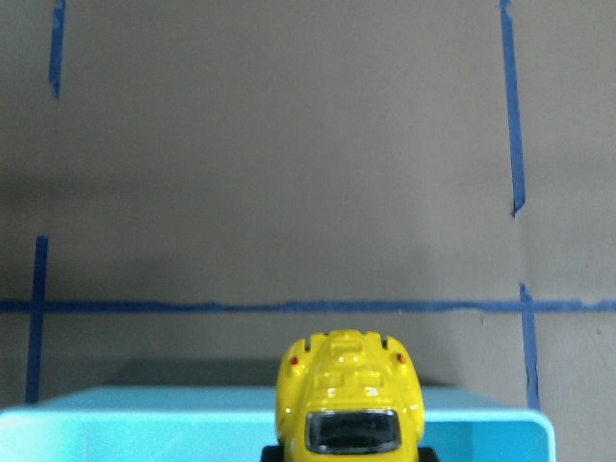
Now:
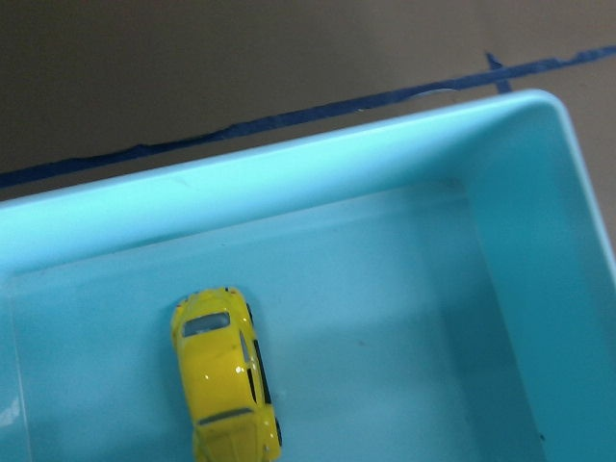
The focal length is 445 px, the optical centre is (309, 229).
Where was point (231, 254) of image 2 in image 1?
hidden
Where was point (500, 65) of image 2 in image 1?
[529, 298]
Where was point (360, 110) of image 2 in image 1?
[399, 312]
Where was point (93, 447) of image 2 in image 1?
out of view
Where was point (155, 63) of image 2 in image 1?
[239, 233]
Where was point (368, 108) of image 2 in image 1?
[406, 312]
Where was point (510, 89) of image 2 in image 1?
[533, 323]
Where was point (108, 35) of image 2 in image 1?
[206, 199]
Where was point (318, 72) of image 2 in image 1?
[372, 270]
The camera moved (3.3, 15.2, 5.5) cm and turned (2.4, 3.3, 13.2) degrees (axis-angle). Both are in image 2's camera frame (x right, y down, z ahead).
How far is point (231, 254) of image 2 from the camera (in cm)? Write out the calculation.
In image 1: hidden, so can't triangulate
Estimated depth ≈ 29.0 cm
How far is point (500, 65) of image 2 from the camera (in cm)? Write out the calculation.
In image 1: (529, 298)
Lens distortion: small
Without the rotation = (529, 298) rotated by (-2.4, -3.3, -13.2) degrees = (511, 267)
Parallax in y = 267 − 65 = 202 px
Pixels from centre = 267 − 229 = 38 px
Depth = (focal length × move down − pixels from centre × move ahead) / parallax = (445 × 15.2 − 38 × 5.5) / 202 = (6764 − 209) / 202 = 6555 / 202 = 32.5 cm
